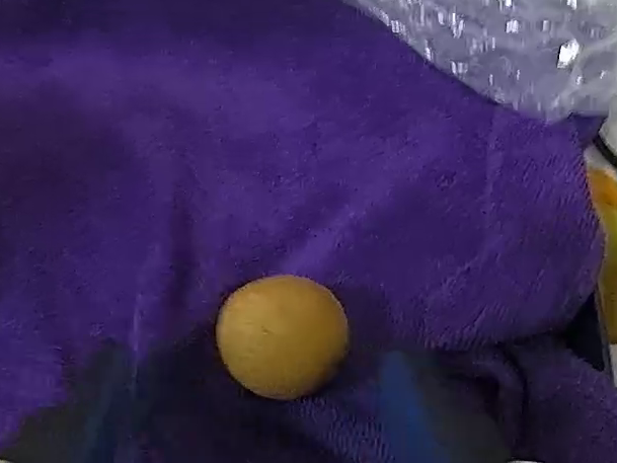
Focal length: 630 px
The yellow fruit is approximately 2.8 cm in width.
